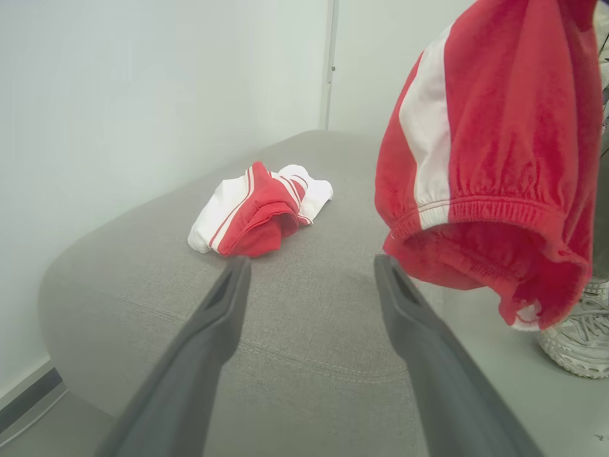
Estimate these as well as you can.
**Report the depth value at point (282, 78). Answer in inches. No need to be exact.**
45 in.

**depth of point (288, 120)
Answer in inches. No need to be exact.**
51 in.

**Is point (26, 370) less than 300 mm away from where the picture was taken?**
No.

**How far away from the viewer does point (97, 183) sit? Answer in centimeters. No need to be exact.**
62 cm.

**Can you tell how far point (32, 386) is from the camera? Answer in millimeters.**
577 mm.

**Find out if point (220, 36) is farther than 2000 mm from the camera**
No.

